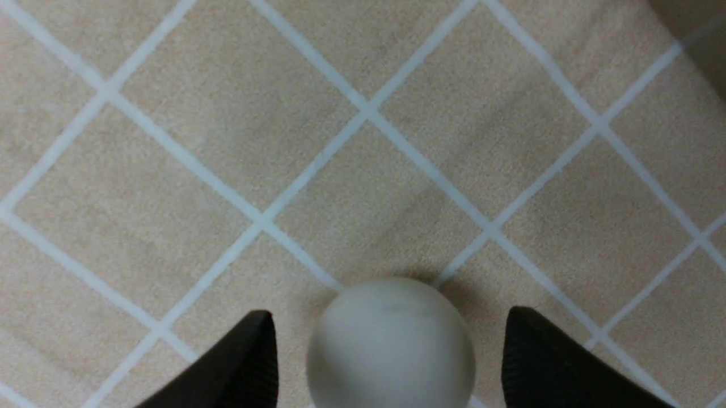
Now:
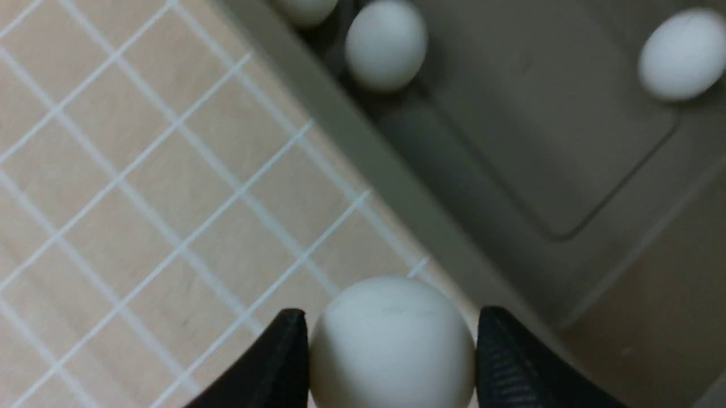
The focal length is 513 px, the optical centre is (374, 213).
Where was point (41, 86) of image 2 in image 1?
out of view
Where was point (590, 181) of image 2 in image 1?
out of view
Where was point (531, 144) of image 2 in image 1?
out of view
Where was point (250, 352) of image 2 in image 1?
on the gripper
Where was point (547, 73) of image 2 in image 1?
out of view
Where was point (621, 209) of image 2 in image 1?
out of view
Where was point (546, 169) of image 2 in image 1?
out of view
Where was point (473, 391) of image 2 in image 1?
on the gripper
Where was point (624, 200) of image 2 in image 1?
out of view
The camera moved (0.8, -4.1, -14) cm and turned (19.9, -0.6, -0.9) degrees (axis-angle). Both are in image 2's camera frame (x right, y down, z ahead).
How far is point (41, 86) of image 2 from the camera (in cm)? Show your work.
Same point in image 1: out of view, so can't triangulate
Depth by eye: about 26.9 cm
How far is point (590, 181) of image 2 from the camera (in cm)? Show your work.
Same point in image 1: out of view, so can't triangulate
Depth by eye: about 28.7 cm
